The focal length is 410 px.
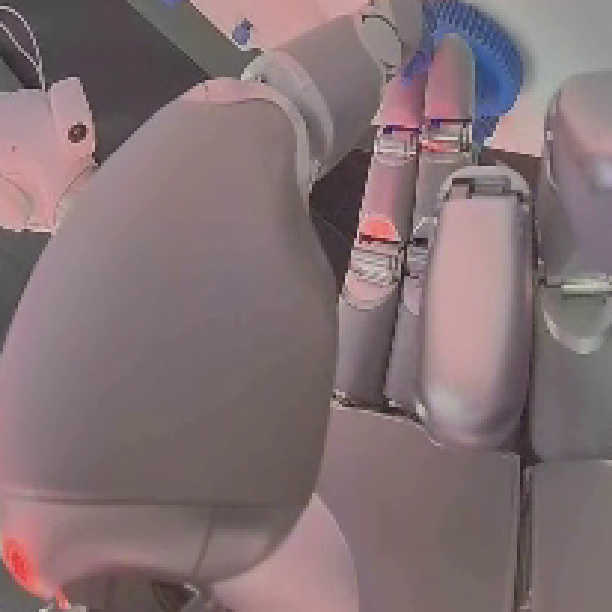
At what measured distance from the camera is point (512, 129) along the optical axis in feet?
0.590

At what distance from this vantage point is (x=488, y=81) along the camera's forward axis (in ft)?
0.468

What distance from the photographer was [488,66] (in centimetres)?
13.5

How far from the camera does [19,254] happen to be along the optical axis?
1172 millimetres

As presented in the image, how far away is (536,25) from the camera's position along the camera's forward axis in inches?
4.51

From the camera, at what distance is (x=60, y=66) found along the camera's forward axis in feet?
2.715

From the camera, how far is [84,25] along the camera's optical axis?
68.4 cm

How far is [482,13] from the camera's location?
12.5 cm

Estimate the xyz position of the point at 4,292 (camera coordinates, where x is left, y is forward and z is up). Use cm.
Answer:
(101.5, 116.4, -2.3)

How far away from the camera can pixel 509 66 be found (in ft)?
0.430
